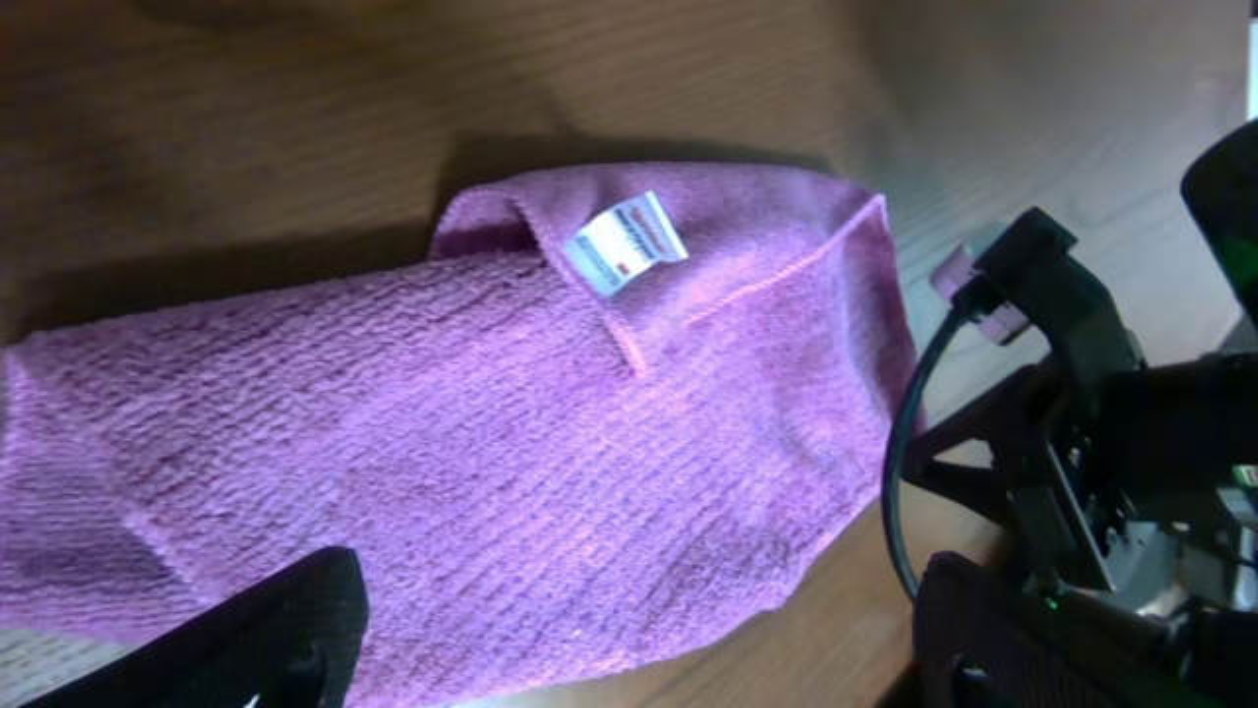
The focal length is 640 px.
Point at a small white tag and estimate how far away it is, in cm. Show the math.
Position in the image: (631, 238)
Endpoints: (576, 269), (669, 222)
Span in pixels = √((669 − 576)² + (269 − 222)²) = 104 px
True span ≈ 2.9 cm
Depth = focal length × true span / span in pixels = 640 × 2.9 / 104 = 17.8 cm
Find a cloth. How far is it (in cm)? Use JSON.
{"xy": [582, 461], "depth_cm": 20.1}
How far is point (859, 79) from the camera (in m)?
0.281
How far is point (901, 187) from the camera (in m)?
0.308
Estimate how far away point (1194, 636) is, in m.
0.337
